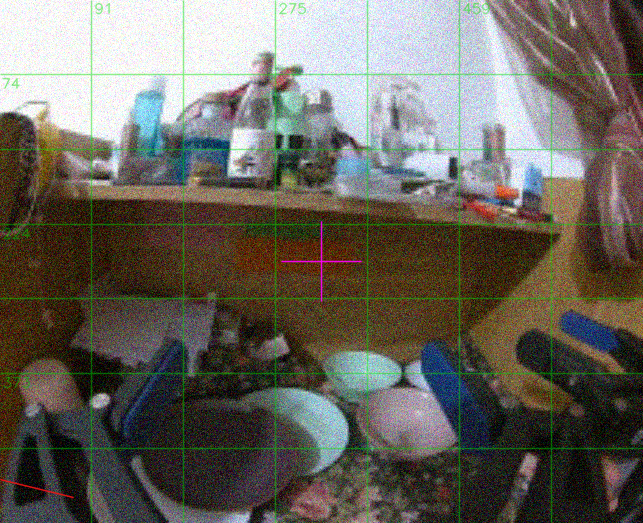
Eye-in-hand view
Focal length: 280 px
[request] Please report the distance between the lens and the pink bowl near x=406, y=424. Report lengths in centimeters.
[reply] 38.5
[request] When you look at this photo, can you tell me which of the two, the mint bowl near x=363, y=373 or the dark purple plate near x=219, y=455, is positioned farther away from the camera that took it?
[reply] mint bowl
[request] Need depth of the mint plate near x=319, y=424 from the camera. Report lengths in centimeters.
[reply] 39.0
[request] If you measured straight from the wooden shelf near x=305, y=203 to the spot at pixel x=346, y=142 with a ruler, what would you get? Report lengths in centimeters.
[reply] 17.4
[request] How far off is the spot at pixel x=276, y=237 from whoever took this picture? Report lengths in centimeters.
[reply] 49.1
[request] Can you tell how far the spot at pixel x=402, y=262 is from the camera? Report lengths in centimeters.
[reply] 54.6
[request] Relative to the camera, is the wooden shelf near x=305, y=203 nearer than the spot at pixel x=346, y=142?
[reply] Yes
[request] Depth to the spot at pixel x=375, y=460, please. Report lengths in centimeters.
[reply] 32.0
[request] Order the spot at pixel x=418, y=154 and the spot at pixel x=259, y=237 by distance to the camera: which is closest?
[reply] spot at pixel x=418, y=154
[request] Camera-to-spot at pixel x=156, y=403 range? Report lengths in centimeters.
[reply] 6.9
